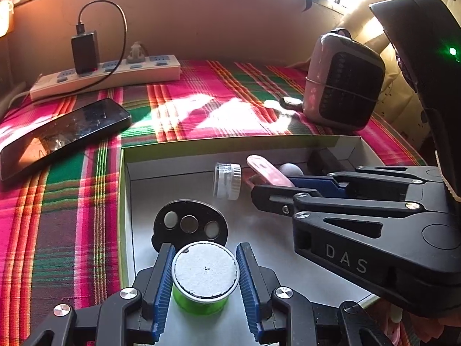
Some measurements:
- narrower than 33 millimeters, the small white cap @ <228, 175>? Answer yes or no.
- yes
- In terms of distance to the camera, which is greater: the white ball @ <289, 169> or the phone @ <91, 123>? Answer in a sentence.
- Comparing the phone @ <91, 123> and the white ball @ <289, 169>, the more distant object is the phone.
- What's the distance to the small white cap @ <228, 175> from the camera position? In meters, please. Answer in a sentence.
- From the viewpoint of this photo, the small white cap @ <228, 175> is 0.160 meters away.
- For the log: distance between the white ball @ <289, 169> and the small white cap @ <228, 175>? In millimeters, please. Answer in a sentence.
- The distance of the white ball @ <289, 169> from the small white cap @ <228, 175> is about 55 millimeters.
